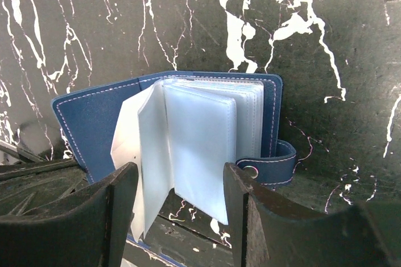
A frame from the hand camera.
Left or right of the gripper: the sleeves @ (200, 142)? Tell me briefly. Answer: Looks like right.
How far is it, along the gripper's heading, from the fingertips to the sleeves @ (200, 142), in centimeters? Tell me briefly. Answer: Approx. 1.9 cm.
